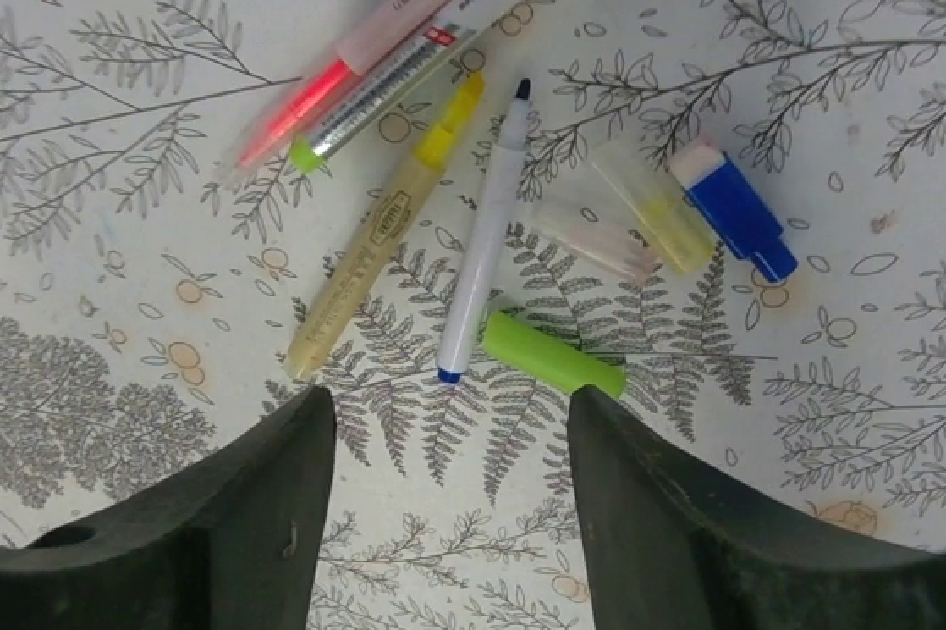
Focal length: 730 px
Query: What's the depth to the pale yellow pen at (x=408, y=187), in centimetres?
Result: Maybe 19.2 cm.
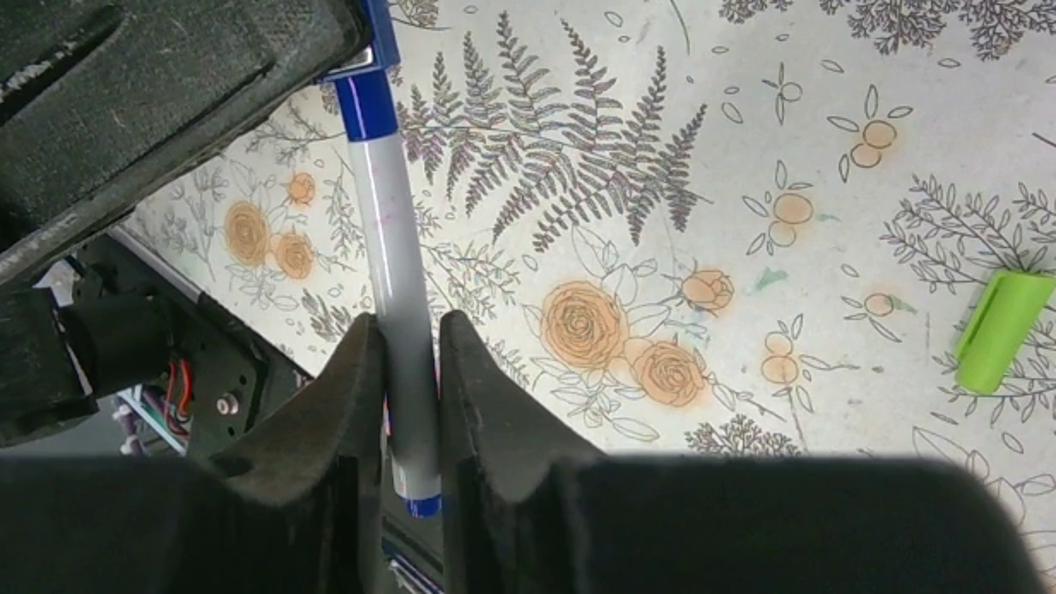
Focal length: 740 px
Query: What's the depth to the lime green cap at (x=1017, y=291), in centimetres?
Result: Maybe 22.4 cm.
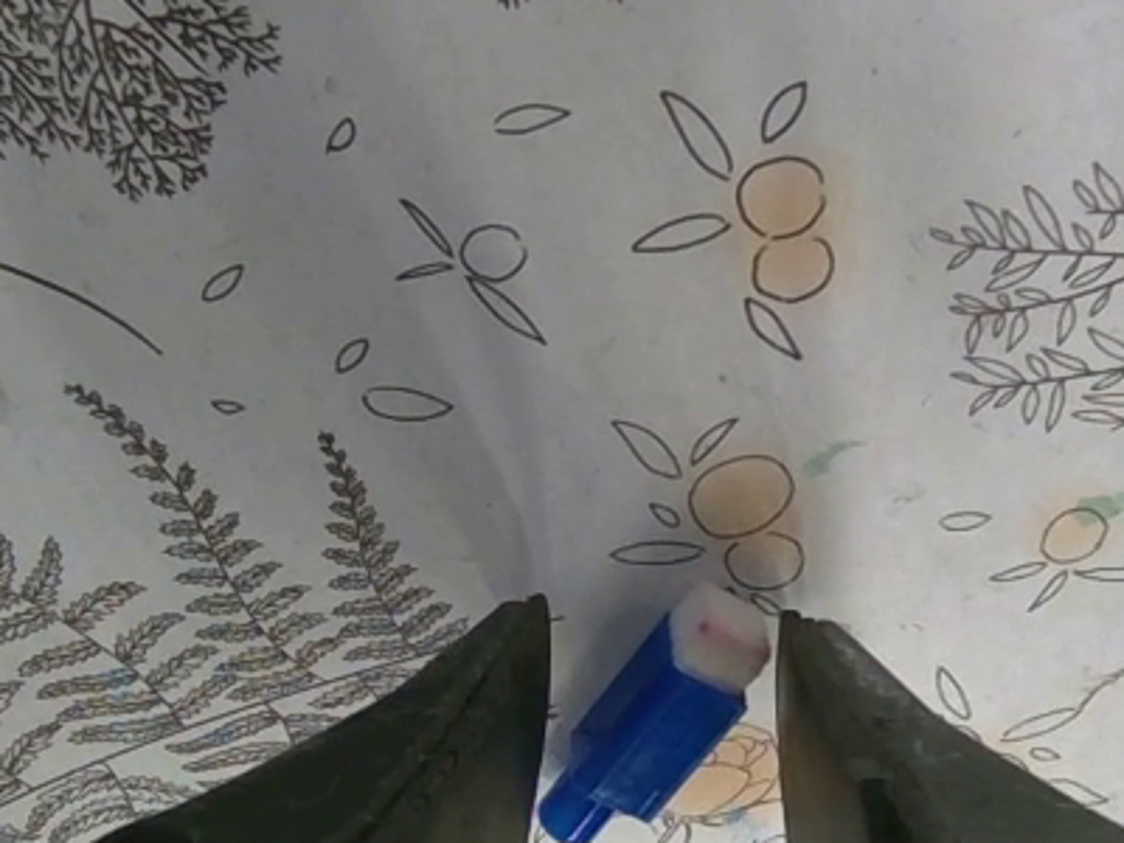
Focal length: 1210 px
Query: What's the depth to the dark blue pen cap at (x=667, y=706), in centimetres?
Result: Maybe 14.9 cm.
